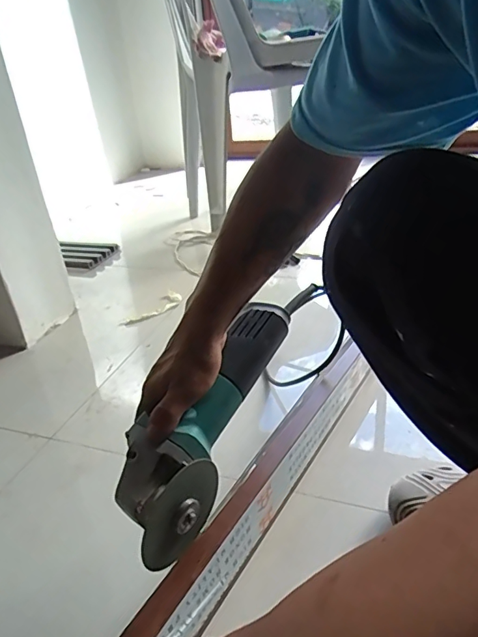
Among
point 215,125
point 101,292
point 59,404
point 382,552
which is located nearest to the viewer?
point 382,552

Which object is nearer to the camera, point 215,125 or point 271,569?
point 271,569

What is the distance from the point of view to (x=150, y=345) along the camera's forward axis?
2.980 ft

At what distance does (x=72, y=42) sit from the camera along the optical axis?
2058 millimetres

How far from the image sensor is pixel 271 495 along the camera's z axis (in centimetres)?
51.7

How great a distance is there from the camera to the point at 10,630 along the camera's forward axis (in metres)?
0.48

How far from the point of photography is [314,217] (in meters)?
0.46

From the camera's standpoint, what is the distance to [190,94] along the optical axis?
1455 mm

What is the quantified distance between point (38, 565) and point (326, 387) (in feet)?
1.30

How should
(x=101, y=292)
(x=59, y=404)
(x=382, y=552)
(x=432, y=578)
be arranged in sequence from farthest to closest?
(x=101, y=292) → (x=59, y=404) → (x=382, y=552) → (x=432, y=578)

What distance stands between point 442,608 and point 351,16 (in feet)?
1.10

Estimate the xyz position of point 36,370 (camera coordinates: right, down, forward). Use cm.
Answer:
(-36.0, 9.3, 85.6)

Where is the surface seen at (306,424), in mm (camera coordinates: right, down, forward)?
(80, 126, 572)

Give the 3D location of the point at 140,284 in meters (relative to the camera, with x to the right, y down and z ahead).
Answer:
(-0.234, -0.080, 1.147)

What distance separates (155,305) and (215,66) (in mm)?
691

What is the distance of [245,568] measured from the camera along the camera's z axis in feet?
1.63

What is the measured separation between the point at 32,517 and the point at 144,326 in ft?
1.50

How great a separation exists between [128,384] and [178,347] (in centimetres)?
36.9

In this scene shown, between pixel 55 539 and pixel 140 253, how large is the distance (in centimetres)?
91.5

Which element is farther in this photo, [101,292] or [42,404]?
[101,292]

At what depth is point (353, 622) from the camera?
6.67 inches

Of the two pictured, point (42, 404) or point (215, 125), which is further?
point (215, 125)

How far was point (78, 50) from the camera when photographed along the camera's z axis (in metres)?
2.10
